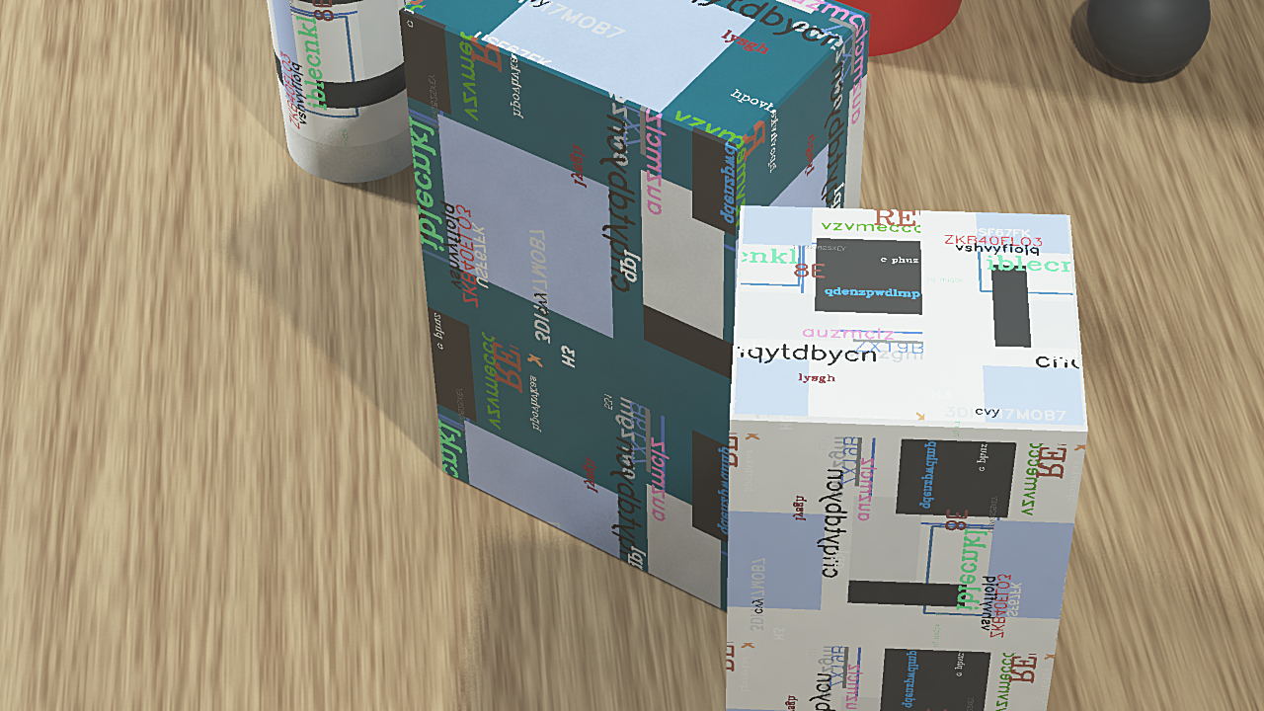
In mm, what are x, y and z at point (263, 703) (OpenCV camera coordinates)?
(-97, 91, 694)

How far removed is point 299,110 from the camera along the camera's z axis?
0.83 meters

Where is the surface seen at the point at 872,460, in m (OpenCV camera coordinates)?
(0.046, 0.020, 0.503)

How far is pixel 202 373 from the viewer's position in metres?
0.78

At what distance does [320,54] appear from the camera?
0.81 m

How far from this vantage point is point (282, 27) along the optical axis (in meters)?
0.81

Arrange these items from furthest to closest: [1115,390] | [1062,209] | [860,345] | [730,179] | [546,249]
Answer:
[1062,209] → [1115,390] → [546,249] → [730,179] → [860,345]

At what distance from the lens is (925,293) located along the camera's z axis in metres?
0.52

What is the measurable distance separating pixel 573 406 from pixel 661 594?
6.1 cm

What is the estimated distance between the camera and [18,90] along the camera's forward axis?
88.0 centimetres

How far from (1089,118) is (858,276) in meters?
0.36

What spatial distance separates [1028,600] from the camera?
529 millimetres

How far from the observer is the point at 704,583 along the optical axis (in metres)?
0.71

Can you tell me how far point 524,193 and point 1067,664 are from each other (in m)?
0.19

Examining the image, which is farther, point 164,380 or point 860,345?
point 164,380

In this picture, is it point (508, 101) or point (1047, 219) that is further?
point (508, 101)

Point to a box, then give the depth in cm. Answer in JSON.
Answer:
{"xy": [613, 241], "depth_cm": 64.5}

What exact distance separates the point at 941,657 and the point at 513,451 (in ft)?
0.69
